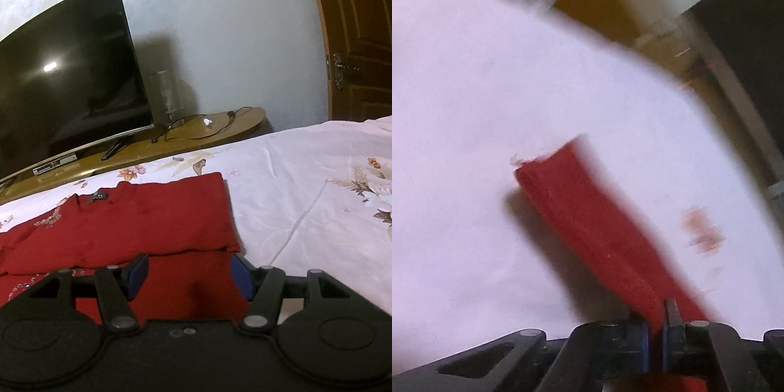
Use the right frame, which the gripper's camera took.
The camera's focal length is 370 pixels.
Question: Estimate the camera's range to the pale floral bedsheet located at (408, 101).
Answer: around 4.3 inches

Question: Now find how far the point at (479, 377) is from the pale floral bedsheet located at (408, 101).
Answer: around 3.5 inches

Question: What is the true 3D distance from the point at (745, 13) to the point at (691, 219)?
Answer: around 32.4 inches

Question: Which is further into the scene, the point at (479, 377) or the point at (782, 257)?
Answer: the point at (782, 257)

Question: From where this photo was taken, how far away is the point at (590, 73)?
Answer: around 8.3 inches

